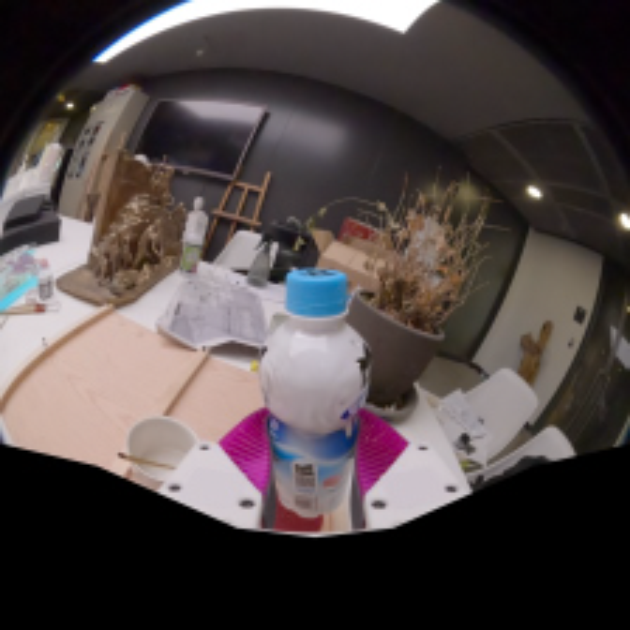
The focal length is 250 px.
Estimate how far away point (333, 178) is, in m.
2.199
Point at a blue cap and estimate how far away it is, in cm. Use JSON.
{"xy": [310, 291], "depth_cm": 9.4}
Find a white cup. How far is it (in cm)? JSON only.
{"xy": [161, 437], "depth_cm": 21.1}
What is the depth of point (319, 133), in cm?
200.2
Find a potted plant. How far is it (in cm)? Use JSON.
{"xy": [428, 254], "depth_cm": 50.4}
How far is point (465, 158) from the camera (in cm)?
212.9
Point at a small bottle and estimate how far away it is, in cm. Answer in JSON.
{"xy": [260, 271], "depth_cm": 91.5}
